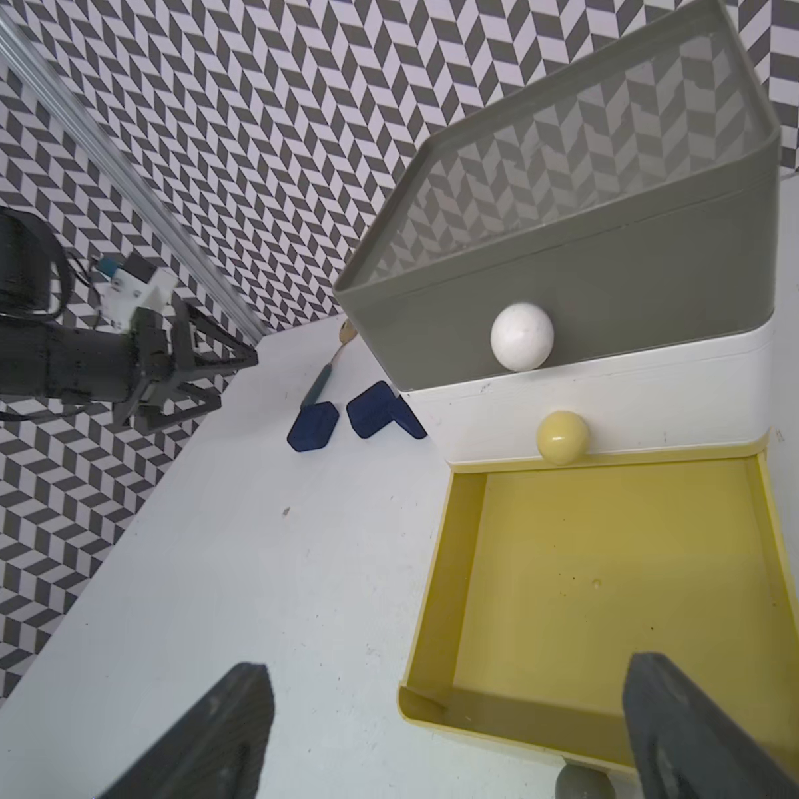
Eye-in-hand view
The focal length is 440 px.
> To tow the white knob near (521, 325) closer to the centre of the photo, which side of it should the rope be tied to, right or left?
left
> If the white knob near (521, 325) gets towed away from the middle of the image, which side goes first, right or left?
right
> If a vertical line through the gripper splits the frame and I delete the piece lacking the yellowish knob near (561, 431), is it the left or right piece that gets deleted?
left
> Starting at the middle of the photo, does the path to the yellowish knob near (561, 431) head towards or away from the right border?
towards
